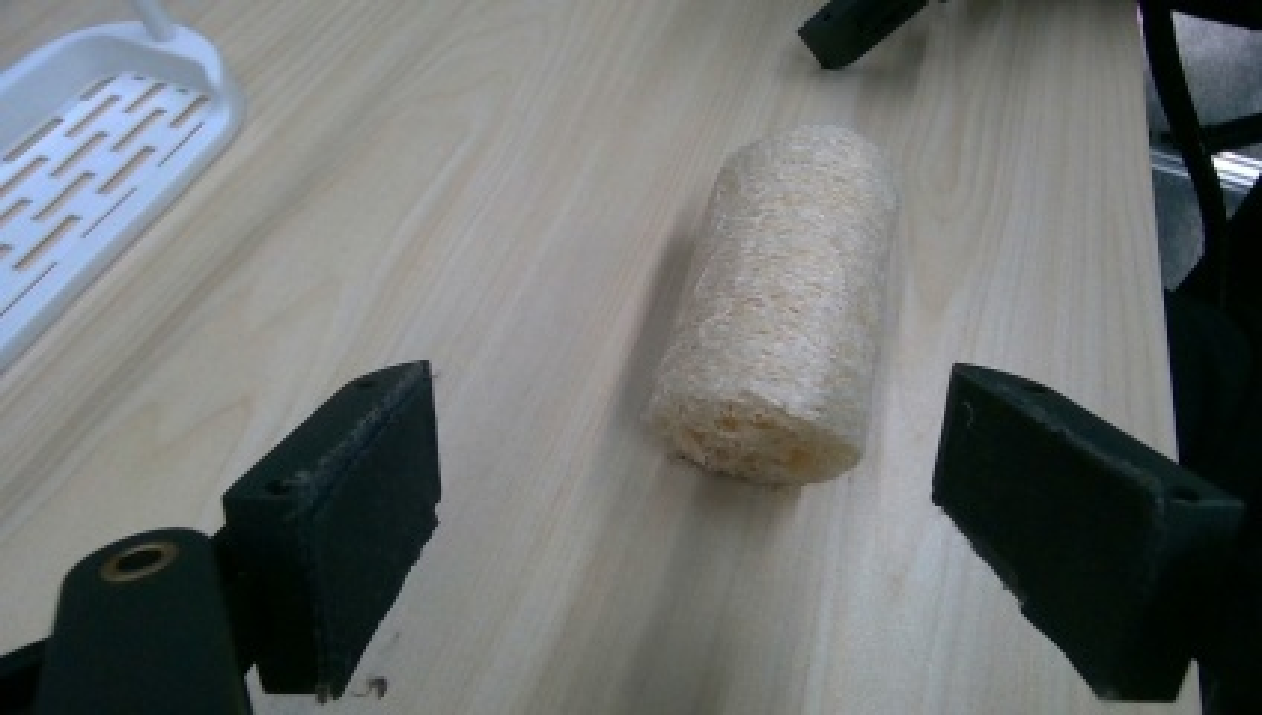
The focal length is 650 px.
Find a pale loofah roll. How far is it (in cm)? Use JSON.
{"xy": [760, 400], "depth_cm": 12.4}
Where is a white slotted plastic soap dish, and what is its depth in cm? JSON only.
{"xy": [120, 96], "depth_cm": 21.9}
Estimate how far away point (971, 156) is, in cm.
22.8
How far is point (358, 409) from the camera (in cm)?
7.9
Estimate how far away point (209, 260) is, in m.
0.189
